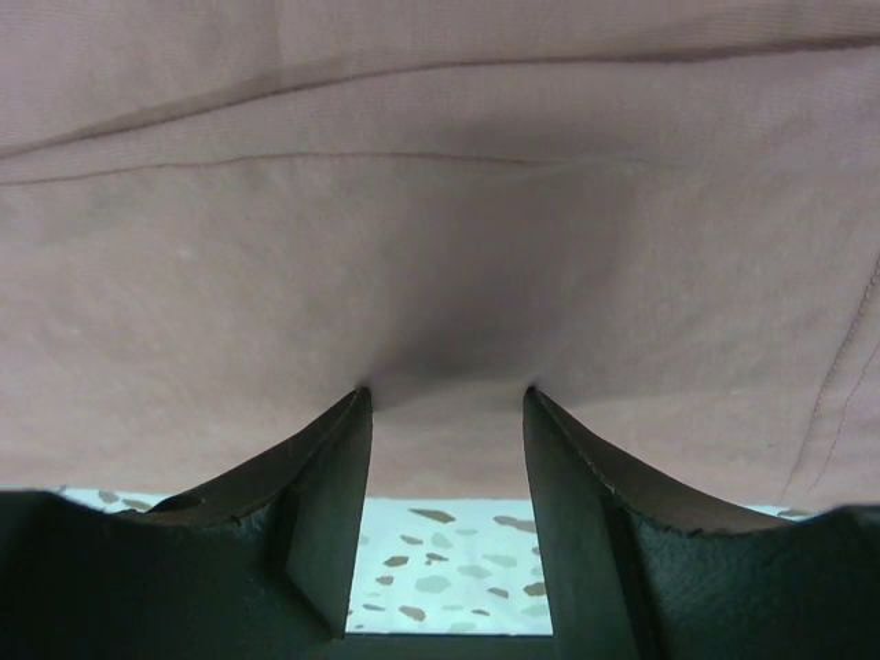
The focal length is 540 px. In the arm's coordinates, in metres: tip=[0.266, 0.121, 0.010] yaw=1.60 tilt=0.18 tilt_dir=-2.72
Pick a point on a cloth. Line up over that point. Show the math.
Cloth: at (272, 205)
Where the gripper would land: (447, 386)
Gap right in the image ≈ -0.037 m
Gap up in the image ≈ 0.057 m
Image right, in the arm's axes = (cos(yaw), sin(yaw)) = (cos(1.60), sin(1.60)) = (-0.029, 1.000)
Image up, in the arm's axes = (-sin(yaw), cos(yaw)) = (-1.000, -0.029)
Move = gap right * image right + gap up * image up = -0.037 * (-0.029, 1.000) + 0.057 * (-1.000, -0.029) = (-0.056, -0.039) m
Goal = tip + move = (0.266, 0.121) + (-0.056, -0.039) = (0.210, 0.082) m
Length of the move = sqrt((-0.056)^2 + (-0.039)^2) = 0.068 m
Already lined up (within 0.02 m)? 0.068 >= 0.02, so no
